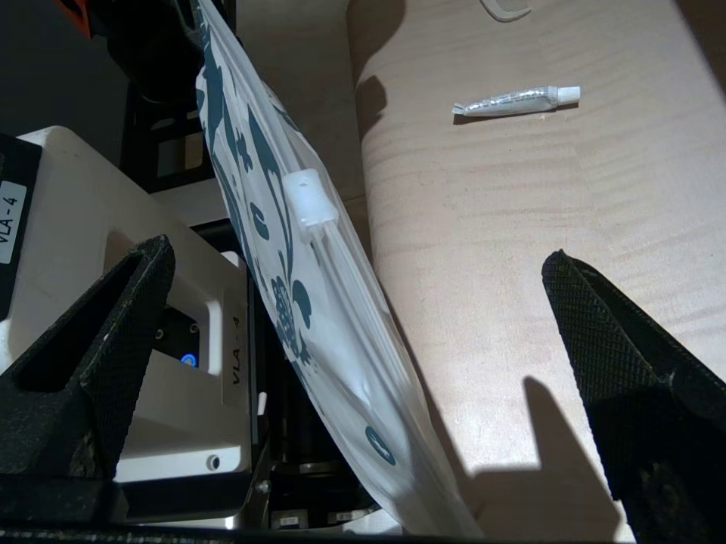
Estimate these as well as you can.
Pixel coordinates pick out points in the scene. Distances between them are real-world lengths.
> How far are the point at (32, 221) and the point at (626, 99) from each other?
324 millimetres.
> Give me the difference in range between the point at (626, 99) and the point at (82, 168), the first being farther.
48 millimetres.
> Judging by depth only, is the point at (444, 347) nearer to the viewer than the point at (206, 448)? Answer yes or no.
Yes.
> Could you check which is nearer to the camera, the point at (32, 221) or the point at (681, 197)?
The point at (32, 221).
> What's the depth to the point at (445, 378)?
264 millimetres.
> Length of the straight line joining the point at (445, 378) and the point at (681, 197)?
155 millimetres.
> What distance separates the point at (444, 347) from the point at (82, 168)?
218 millimetres.
